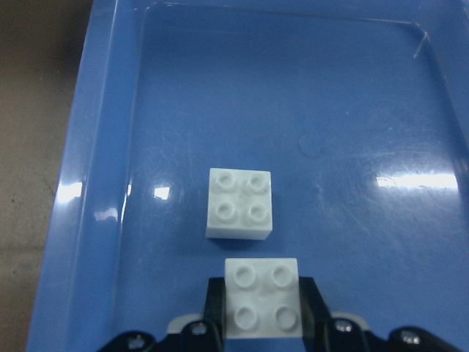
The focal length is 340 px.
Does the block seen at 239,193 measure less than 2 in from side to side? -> yes
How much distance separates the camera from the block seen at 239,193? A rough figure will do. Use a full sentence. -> From the look of it, the block seen at 239,193 is 7 in from the camera.
